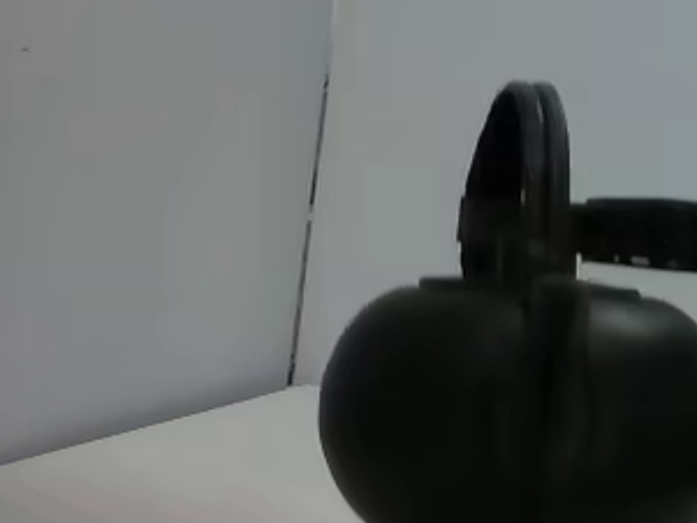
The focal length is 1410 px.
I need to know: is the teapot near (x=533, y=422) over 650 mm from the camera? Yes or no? No.
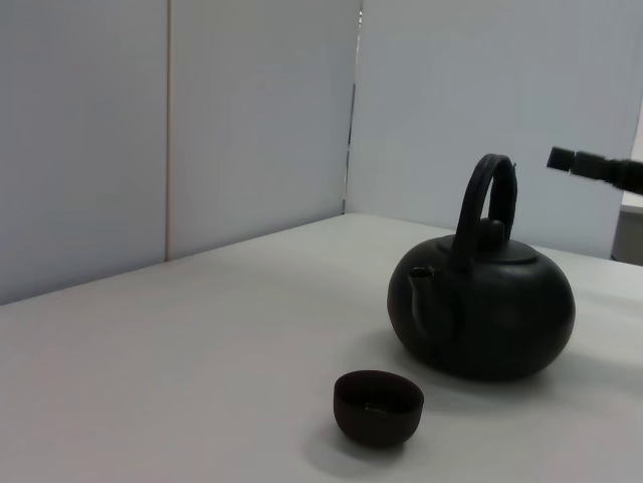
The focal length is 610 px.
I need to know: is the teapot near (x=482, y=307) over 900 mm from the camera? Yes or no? No.
